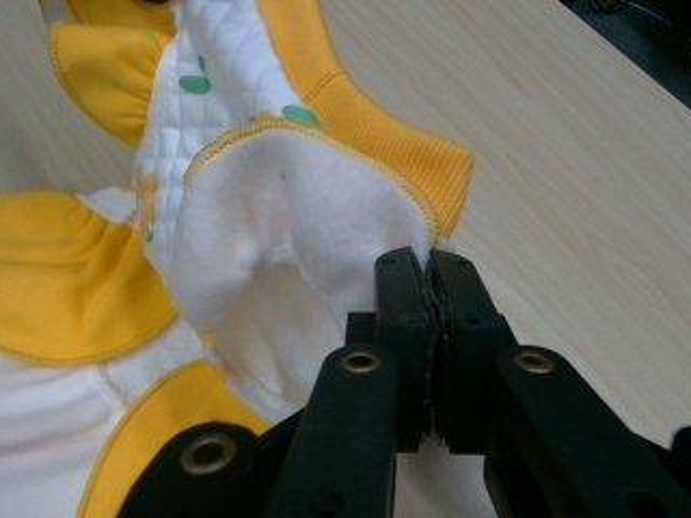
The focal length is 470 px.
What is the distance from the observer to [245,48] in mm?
133

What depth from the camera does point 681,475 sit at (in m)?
0.053

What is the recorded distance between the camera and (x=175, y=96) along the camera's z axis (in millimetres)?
166

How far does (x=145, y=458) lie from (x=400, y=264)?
0.527 ft

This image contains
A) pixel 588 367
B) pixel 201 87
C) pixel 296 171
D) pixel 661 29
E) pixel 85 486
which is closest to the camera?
pixel 296 171

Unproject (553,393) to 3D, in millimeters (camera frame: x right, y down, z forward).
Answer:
(28, 18, 61)

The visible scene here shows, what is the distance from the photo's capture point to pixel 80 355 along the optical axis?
213 millimetres

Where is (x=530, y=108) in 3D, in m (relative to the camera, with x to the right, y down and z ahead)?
(0.132, -0.107, 0.325)

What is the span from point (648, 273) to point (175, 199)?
26.6 cm

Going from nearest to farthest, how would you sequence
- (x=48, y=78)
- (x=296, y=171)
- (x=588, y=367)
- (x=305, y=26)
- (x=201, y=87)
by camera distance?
1. (x=296, y=171)
2. (x=305, y=26)
3. (x=201, y=87)
4. (x=588, y=367)
5. (x=48, y=78)

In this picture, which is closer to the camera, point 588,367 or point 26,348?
point 26,348

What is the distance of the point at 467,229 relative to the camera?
272 millimetres

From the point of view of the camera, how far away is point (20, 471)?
0.196 metres

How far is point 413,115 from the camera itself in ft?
1.017

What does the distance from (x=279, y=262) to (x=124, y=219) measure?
0.166 m

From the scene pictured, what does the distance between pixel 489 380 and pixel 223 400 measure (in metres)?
0.163

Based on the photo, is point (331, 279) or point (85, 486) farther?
point (85, 486)

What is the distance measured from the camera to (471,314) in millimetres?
78

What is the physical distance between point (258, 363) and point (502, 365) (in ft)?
0.279

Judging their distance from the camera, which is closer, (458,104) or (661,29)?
(458,104)

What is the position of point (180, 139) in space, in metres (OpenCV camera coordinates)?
(-0.057, -0.041, 0.166)

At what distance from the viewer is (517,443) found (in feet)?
0.200
